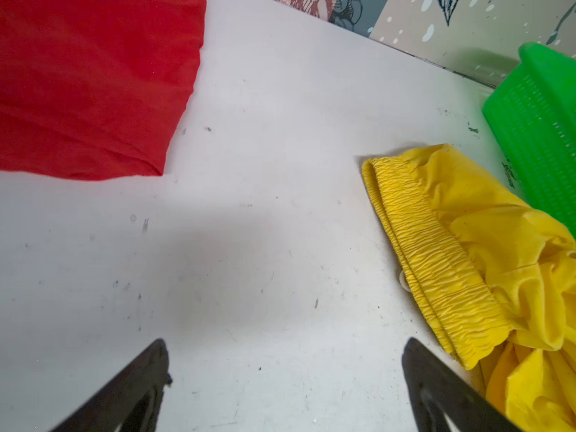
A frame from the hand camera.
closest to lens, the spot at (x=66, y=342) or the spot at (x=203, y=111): spot at (x=66, y=342)
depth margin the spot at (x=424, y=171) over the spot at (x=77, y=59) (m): 0.086
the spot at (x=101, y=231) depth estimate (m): 0.183
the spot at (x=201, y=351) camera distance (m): 0.179
